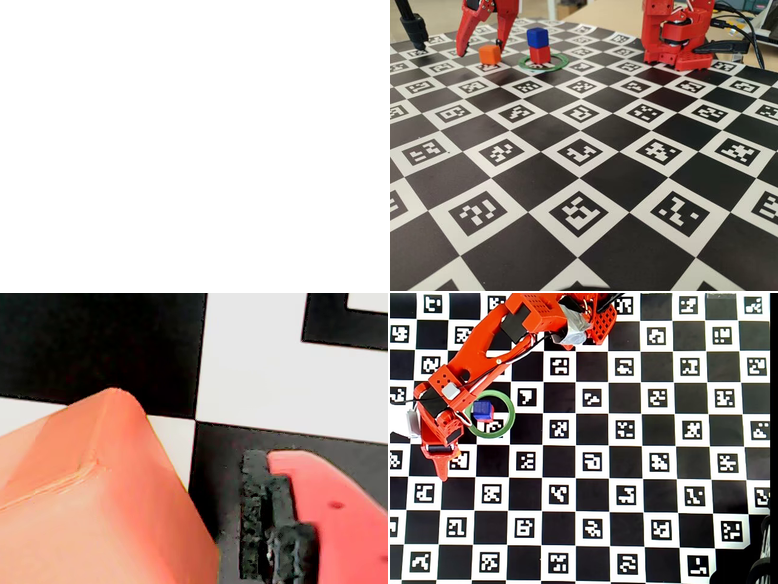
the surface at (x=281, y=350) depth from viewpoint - 5 inches
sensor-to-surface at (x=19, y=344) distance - 6 inches
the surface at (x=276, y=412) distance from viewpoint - 6 inches
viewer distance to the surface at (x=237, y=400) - 6 inches
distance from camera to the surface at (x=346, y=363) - 5 inches
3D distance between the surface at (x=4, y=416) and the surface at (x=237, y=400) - 2 inches
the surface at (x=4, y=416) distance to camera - 6 inches
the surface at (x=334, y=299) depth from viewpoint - 5 inches
